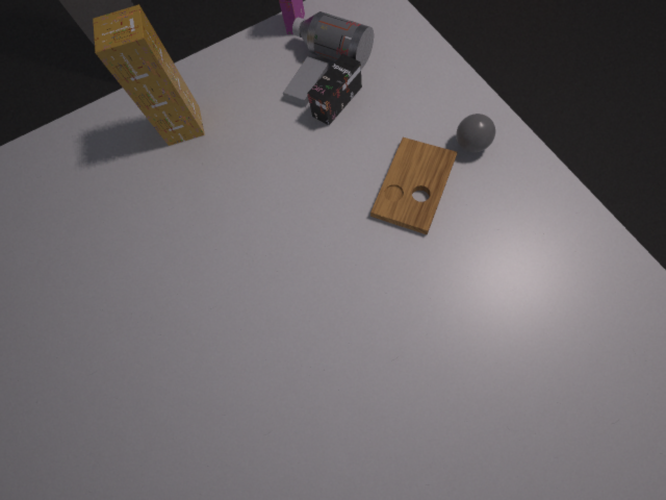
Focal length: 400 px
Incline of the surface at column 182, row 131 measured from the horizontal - 90 deg
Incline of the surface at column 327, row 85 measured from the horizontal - 0 deg
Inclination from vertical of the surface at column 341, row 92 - 1 deg
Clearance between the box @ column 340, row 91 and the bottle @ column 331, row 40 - 0.4 inches
